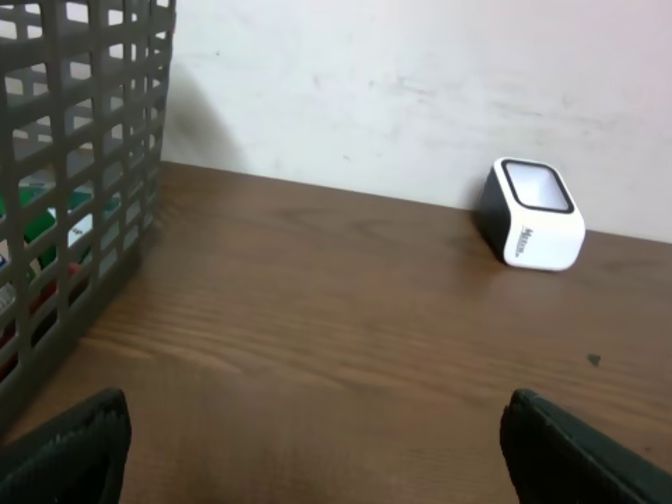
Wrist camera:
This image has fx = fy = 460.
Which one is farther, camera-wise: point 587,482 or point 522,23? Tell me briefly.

Of point 587,482 and point 522,23, the more distant from the viewpoint is point 522,23.

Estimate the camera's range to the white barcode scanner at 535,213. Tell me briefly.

The white barcode scanner at 535,213 is at a depth of 493 mm.

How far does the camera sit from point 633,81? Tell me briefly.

Point 633,81 appears at a camera distance of 547 mm.

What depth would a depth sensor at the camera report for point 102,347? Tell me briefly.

Seen from the camera, point 102,347 lies at a depth of 308 mm.

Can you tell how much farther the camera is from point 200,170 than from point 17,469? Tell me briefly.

Compared with point 17,469, point 200,170 is farther from the lens by 528 mm.

